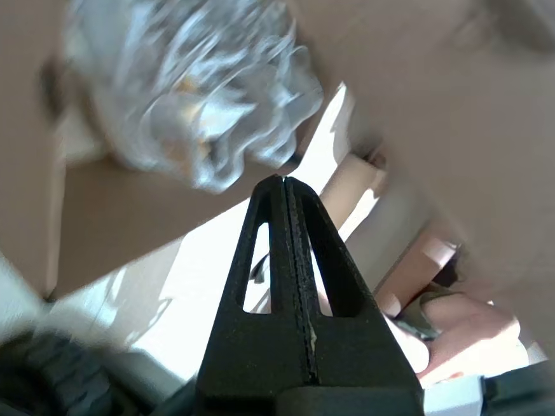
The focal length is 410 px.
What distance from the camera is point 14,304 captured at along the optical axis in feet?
1.311

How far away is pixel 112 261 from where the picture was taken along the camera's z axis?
311 mm

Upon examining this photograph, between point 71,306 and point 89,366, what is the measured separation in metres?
0.082

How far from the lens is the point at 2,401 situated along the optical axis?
15.96 inches

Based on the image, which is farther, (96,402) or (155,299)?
(155,299)

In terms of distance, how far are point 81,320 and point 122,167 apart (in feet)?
0.846

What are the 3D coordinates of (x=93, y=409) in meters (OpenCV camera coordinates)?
(-0.196, 0.215, 0.421)

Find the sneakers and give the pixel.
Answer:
(196, 81)

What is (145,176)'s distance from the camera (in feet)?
1.287

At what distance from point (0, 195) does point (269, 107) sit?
219 millimetres

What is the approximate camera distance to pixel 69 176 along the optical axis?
1.150 ft

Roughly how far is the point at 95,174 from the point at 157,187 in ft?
0.191

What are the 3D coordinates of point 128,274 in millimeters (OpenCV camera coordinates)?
(-212, 95, 570)

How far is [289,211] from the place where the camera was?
10.8 centimetres

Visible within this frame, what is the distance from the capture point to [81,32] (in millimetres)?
293

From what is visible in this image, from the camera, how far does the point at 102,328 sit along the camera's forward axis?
1.932 feet
